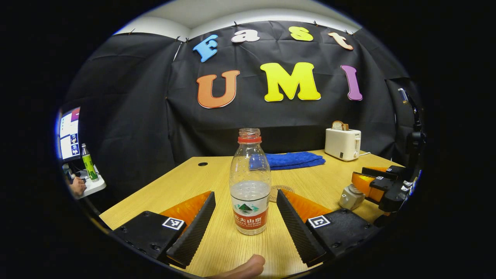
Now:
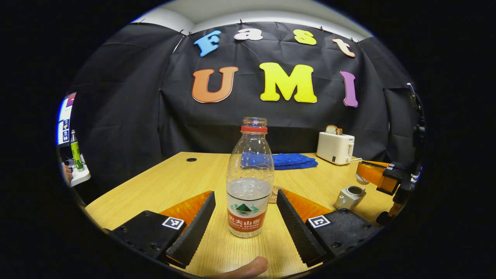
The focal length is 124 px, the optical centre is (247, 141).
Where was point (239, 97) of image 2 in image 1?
[243, 100]
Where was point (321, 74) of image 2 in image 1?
[322, 70]
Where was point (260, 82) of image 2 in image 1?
[262, 83]
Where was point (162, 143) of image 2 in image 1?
[174, 150]
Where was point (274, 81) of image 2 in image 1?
[276, 82]
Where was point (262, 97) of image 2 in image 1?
[266, 99]
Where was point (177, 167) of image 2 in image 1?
[189, 172]
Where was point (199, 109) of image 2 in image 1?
[206, 115]
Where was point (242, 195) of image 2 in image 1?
[242, 196]
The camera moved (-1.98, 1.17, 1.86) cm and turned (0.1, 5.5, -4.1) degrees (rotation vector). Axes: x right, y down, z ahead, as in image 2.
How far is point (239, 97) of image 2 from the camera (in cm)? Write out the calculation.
Same point in image 1: (243, 100)
Lens distortion: too large to triangulate
Estimated depth ≈ 65.7 cm
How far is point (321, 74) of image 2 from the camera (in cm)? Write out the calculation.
Same point in image 1: (322, 70)
Lens distortion: too large to triangulate
Estimated depth ≈ 58.7 cm
